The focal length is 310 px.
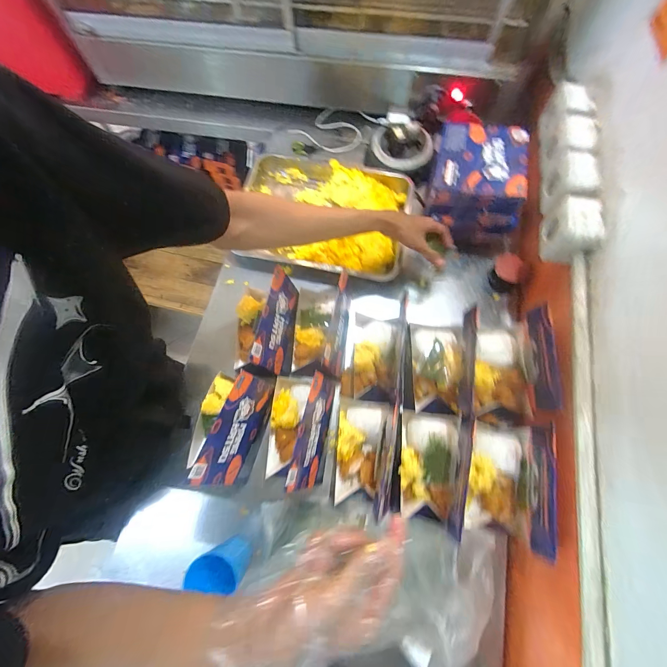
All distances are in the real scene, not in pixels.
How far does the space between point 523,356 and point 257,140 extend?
0.880 metres

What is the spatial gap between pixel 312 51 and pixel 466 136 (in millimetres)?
413

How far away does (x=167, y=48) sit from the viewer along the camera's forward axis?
758 mm

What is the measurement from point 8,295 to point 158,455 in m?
0.396

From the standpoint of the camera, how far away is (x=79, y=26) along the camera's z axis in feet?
2.432

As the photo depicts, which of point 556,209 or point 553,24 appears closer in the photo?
point 556,209

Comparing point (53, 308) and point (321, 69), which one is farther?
point (321, 69)

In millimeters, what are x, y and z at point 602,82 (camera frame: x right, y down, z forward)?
(466, -436, 532)

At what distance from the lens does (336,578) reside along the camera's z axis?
24.8 cm

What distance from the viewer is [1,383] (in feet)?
0.759

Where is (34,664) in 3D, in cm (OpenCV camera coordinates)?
(-26.2, 29.0, 26.9)

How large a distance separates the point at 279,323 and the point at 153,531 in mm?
644

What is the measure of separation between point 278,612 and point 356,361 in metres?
0.398

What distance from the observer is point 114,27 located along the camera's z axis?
0.737 m

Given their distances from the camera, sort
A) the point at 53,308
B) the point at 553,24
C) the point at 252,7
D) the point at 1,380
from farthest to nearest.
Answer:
the point at 252,7 > the point at 553,24 > the point at 53,308 > the point at 1,380

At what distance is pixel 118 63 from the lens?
0.801 metres

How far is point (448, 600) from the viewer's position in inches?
16.84

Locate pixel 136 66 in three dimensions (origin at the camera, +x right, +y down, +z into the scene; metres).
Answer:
(-0.517, -0.699, 0.805)

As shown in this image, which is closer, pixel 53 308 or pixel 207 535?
pixel 53 308

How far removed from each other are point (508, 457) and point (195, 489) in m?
0.563

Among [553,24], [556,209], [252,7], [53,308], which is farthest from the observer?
[252,7]

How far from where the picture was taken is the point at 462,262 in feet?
2.305

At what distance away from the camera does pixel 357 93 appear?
76.5 centimetres
